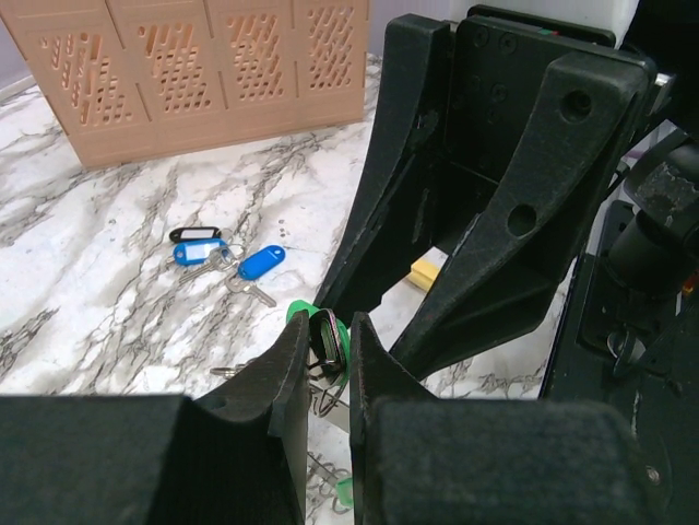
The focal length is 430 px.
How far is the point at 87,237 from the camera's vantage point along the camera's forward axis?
406 millimetres

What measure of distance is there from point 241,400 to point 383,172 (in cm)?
10.3

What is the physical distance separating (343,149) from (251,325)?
0.25 meters

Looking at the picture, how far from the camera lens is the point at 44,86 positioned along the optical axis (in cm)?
39.0

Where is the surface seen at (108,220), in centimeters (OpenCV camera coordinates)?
(-24.2, -4.7, 42.1)

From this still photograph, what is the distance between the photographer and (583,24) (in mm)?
122

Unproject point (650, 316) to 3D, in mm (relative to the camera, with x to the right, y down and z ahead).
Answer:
(256, 42, 365)

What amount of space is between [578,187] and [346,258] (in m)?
0.08

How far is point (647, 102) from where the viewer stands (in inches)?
4.45

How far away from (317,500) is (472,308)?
19.6 centimetres

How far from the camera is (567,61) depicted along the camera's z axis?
11.0 centimetres

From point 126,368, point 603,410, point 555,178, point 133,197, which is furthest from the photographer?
point 133,197

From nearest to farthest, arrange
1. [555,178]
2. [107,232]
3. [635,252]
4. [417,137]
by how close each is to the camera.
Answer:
[555,178] → [417,137] → [635,252] → [107,232]

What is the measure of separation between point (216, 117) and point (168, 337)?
0.26m

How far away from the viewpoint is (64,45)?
37.1cm

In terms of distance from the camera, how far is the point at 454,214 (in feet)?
0.60

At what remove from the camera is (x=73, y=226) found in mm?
414

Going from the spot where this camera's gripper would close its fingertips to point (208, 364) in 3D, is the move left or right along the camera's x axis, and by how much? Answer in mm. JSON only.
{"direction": "left", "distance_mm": 106}

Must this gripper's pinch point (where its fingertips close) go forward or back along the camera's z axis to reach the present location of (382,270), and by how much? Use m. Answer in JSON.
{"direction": "forward", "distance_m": 0.028}

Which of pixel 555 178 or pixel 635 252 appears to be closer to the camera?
pixel 555 178

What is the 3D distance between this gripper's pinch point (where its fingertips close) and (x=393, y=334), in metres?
0.21

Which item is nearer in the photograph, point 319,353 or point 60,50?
point 319,353

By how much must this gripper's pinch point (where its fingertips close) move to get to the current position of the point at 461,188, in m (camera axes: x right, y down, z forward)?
(0.051, -0.051, 0.024)

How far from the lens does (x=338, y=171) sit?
0.48 m

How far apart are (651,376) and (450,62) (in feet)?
1.05

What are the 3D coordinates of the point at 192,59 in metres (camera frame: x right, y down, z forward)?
(-0.158, -0.205, 0.418)

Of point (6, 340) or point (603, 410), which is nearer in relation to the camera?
point (603, 410)
